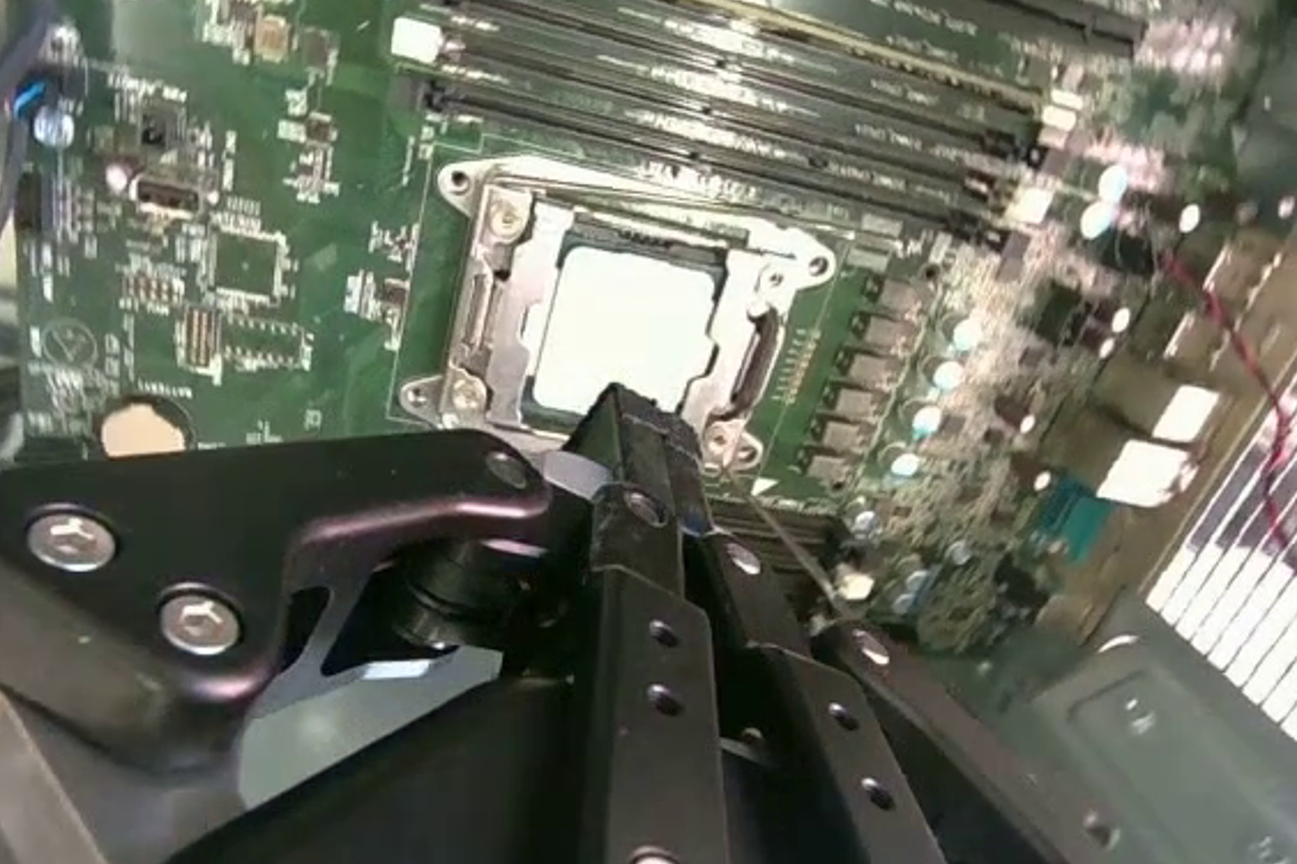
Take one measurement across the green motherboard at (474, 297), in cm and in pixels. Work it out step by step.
Actual size ≈ 30.2 cm
Edges: (21, 297), (1182, 297)
Size in pixels = 1182 − 21 = 1161 px
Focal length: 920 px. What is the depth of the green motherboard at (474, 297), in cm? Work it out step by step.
Distance = focal length × actual size ÷ size in pixels = 920 × 30.2 ÷ 1161 = 23.9 cm
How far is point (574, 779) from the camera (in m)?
0.075
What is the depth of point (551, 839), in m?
0.072
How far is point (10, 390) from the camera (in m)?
0.238
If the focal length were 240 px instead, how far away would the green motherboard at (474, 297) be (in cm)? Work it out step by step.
Distance = focal length × actual size ÷ size in pixels = 240 × 30.2 ÷ 1161 = 6.2 cm
